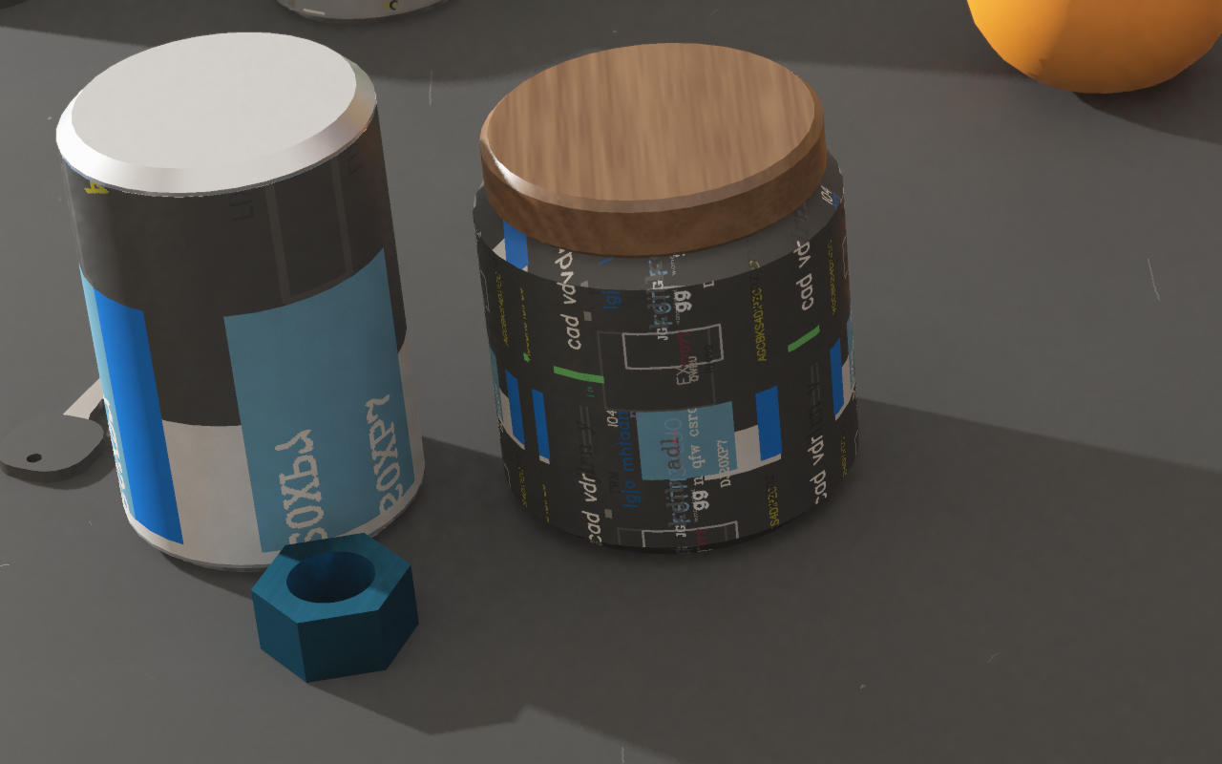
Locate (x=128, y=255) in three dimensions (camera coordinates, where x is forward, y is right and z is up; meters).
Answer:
(0.883, -0.109, 0.029)

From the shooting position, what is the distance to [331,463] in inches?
35.90

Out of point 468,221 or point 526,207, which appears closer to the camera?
point 526,207

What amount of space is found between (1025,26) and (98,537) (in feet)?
0.970

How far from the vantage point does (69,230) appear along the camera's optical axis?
1077mm

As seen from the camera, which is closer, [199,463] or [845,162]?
[199,463]

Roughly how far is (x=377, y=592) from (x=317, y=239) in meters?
0.081

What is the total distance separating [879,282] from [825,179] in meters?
0.118

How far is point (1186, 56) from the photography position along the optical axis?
42.04 inches

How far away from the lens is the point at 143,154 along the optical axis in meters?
0.876

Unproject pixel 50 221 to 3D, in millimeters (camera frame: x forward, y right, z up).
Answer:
(1082, -156, 45)

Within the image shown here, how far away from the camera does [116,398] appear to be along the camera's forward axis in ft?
3.002

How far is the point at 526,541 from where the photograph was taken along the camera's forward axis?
3.046ft

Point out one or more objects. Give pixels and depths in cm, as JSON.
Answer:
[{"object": "jar", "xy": [666, 297], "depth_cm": 87.4}, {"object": "can", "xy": [243, 295], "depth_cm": 88.2}]

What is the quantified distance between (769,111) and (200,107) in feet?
0.429

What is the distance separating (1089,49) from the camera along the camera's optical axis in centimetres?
105.7

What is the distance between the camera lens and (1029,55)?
42.04 inches
